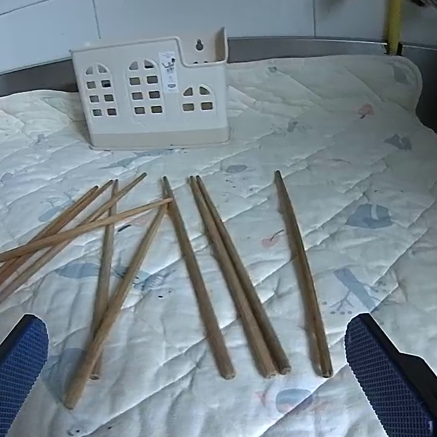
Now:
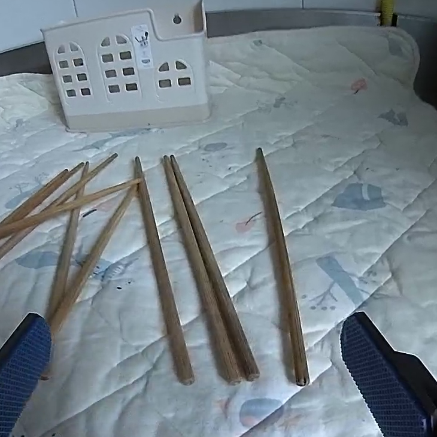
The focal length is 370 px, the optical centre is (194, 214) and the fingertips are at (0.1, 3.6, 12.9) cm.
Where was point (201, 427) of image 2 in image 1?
[243, 414]
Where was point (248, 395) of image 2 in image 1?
[282, 386]
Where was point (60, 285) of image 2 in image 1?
[103, 294]
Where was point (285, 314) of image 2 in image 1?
[310, 317]
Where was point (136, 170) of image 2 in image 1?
[165, 189]
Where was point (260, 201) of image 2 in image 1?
[281, 220]
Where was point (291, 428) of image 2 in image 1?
[320, 412]
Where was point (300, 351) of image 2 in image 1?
[325, 348]
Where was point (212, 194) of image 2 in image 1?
[237, 212]
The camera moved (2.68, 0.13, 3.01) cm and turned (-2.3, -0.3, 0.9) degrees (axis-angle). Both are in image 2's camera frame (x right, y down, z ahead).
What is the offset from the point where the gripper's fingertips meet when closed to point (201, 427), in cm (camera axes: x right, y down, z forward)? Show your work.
Match in image 1: (243, 414)
Lens distortion: too large to triangulate
Depth ~ 15.6 cm
Right of the camera ~ 0.4 cm
Down from the camera ~ 10.2 cm
From the fingertips = (right, down, depth) - fingertips = (0.4, 10.2, 15.6) - (0.1, 3.6, 12.9) = (0.3, 6.6, 2.7) cm
Between the fingers? no
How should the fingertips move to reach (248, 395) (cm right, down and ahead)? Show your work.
Match in image 1: (282, 386)
Lens distortion: too large to triangulate
Depth ~ 16.7 cm
Right of the camera ~ 2.7 cm
Down from the camera ~ 9.0 cm
From the fingertips = (right, down, depth) - fingertips = (2.7, 9.0, 16.7) - (0.1, 3.6, 12.9) = (2.6, 5.4, 3.8) cm
Between the fingers? no
